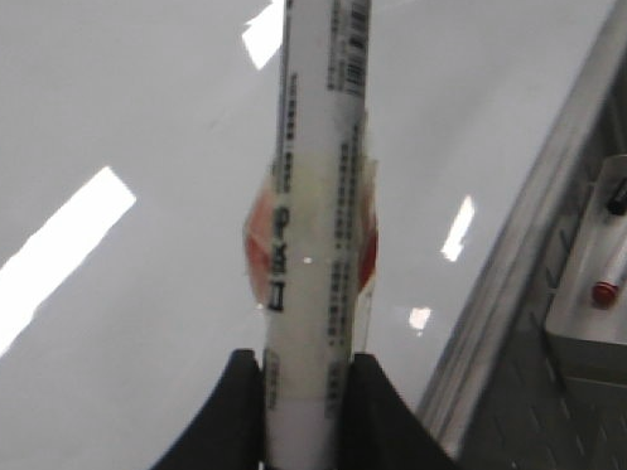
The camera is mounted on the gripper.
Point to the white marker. (316, 195)
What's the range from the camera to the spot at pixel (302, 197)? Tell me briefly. About 10.6cm from the camera.
